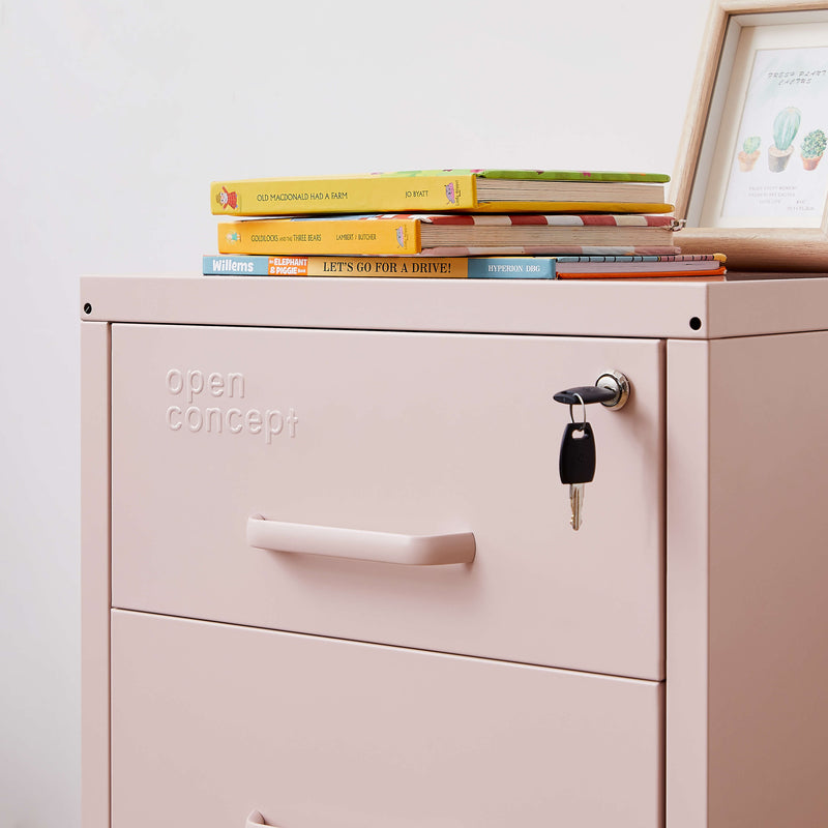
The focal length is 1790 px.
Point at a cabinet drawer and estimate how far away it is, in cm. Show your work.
Position in the image: (393, 482)
Opposite edges: (112, 445), (662, 528)
Span in pixels = sqrt((662 - 112)^2 + (528 - 445)^2) = 556 px
Real span ≈ 33.5 cm
Distance from the camera = focal length * real span / span in pixels = 1790 * 33.5 / 556 = 107.9 cm
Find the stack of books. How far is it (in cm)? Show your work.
Position in the image: (455, 228)
Opposite edges: (219, 224), (720, 257)
Span in pixels = sqrt((720 - 219)^2 + (257 - 224)^2) = 502 px
Real span ≈ 31.0 cm
Distance from the camera = focal length * real span / span in pixels = 1790 * 31.0 / 502 = 110.5 cm
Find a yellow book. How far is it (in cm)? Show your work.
Position in the image: (445, 235)
Opposite edges: (218, 235), (672, 232)
Span in pixels = sqrt((672 - 218)^2 + (235 - 232)^2) = 454 px
Real span ≈ 28.0 cm
Distance from the camera = focal length * real span / span in pixels = 1790 * 28.0 / 454 = 110.4 cm
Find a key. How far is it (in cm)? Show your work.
Position in the image: (577, 465)
Opposite edges: (575, 530), (578, 422)
Span in pixels = sqrt((578 - 575)^2 + (530 - 422)^2) = 108 px
Real span ≈ 6.0 cm
Distance from the camera = focal length * real span / span in pixels = 1790 * 6.0 / 108 = 99.4 cm
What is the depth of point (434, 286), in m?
1.056
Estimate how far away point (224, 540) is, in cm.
113.2
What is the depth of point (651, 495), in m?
1.000
